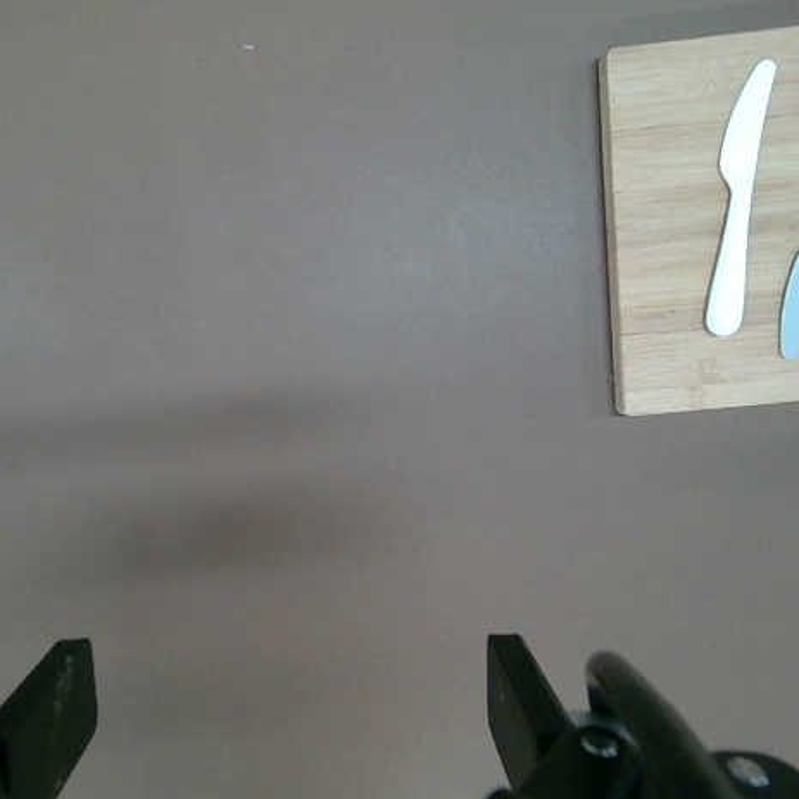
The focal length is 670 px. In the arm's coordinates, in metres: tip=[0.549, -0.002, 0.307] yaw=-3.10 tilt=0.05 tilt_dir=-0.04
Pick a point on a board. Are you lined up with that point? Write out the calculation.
Board: pixel (668, 245)
Spot straight below the gripper: (334, 438)
Gap right in the picture ≈ 0.222 m
Gap up in the picture ≈ 0.129 m
Picture right, in the arm's axes = (cos(yaw), sin(yaw)) = (cos(-3.10), sin(-3.10)) = (-0.999, -0.042)
Picture up, in the arm's axes = (-sin(yaw), cos(yaw)) = (0.042, -0.999)
Move = gap right × picture right + gap up × picture up = 0.222 × (-0.999, -0.042) + 0.129 × (0.042, -0.999) = (-0.216, -0.138) m
New position = tip + move = (0.549, -0.002) + (-0.216, -0.138) = (0.333, -0.140) m
Length of the move = √((-0.216)² + (-0.138)²) = 0.256 m
Lined up (within 0.02 m)? 0.256 ≥ 0.02, so no
